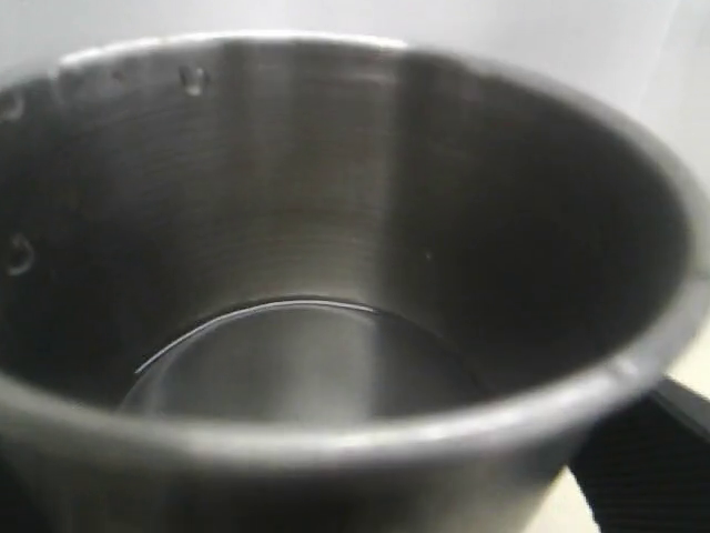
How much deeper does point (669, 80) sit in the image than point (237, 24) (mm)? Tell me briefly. In this image, point (669, 80) is behind point (237, 24) by roughly 111 mm.
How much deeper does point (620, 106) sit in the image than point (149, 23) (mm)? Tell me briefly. In this image, point (620, 106) is behind point (149, 23) by roughly 112 mm.
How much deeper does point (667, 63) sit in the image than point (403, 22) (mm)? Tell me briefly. In this image, point (667, 63) is behind point (403, 22) by roughly 79 mm.
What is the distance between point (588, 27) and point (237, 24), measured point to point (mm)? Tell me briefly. Point (237, 24) lies at a distance from point (588, 27) of about 147 mm.
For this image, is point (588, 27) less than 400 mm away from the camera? yes
